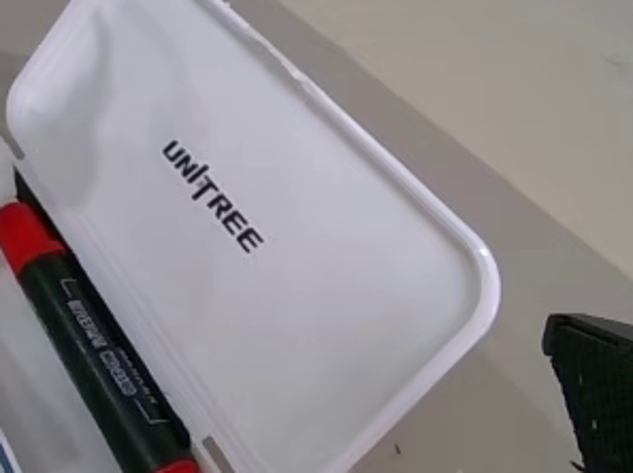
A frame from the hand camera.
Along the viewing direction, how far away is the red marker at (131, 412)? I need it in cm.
24.2 centimeters
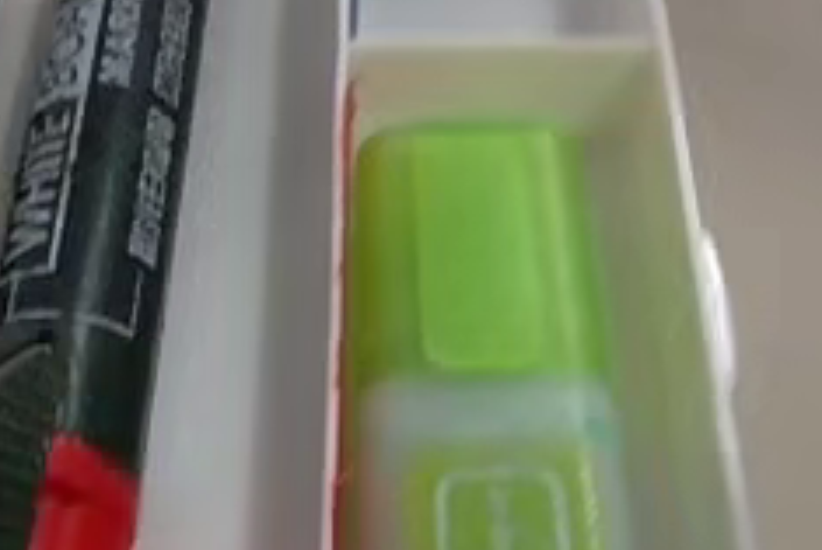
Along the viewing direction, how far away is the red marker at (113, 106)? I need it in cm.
16.1 centimeters
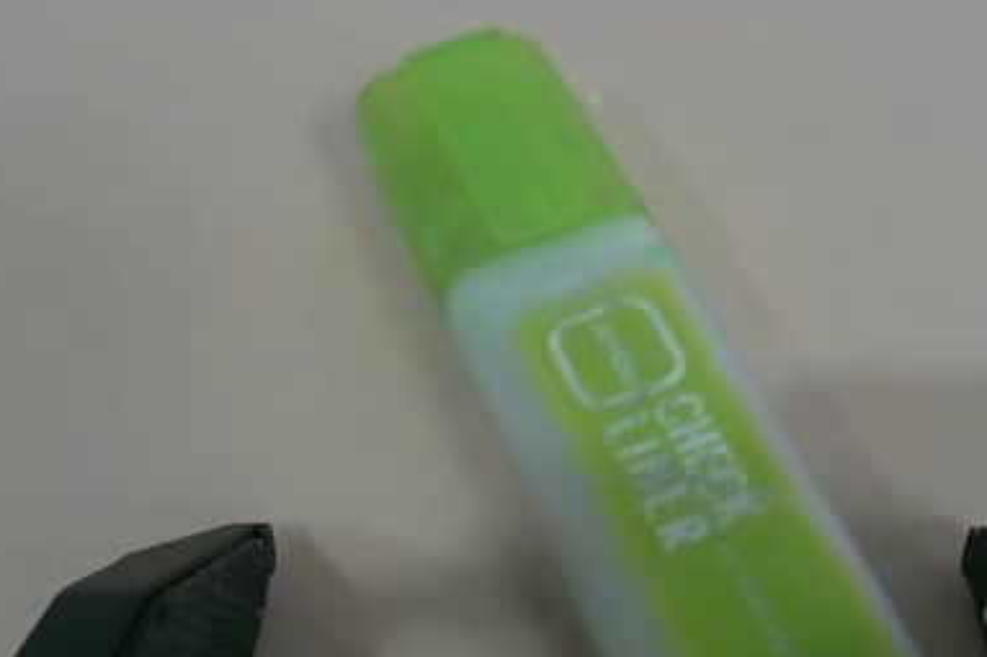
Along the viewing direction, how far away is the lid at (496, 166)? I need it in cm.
10.2 centimeters
